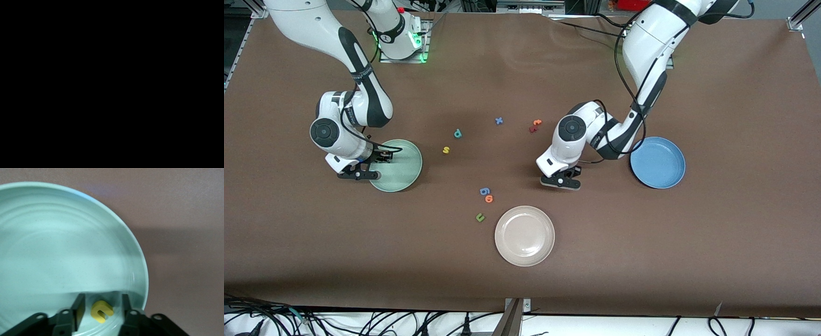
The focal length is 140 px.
lateral correction for the green plate near (52, 248): left by 5 centimetres
